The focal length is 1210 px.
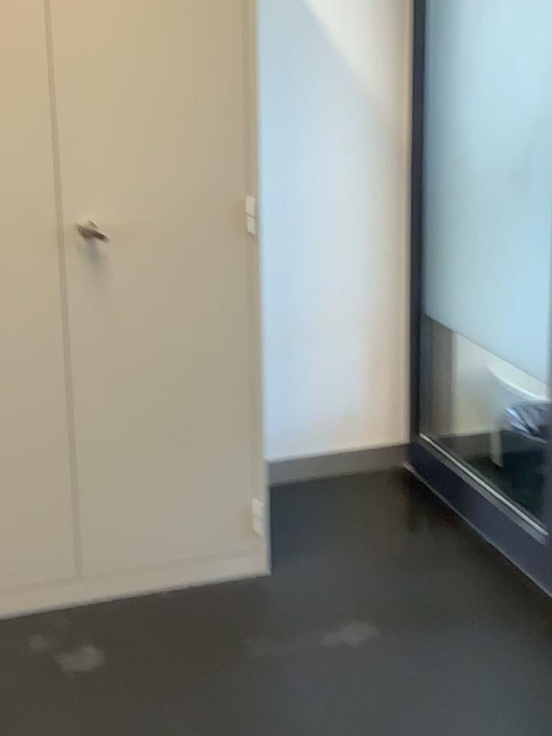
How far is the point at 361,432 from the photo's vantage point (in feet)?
12.6

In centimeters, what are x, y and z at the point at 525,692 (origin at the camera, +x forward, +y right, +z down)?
(274, 53, 69)

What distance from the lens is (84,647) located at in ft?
9.49

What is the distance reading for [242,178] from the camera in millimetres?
2872

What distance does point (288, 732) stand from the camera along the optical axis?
102 inches

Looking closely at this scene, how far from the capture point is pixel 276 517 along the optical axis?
3.58 metres

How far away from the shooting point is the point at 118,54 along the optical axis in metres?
2.69

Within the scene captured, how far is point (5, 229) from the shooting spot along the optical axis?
8.95 feet

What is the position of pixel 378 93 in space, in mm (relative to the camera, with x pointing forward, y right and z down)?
(3490, 301, -799)

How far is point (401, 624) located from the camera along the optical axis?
3002mm

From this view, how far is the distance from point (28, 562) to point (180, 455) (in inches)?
18.0

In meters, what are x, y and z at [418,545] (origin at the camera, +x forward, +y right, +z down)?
(3.41, 0.39, 0.48)

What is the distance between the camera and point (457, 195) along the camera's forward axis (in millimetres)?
3607

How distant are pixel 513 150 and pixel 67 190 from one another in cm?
137
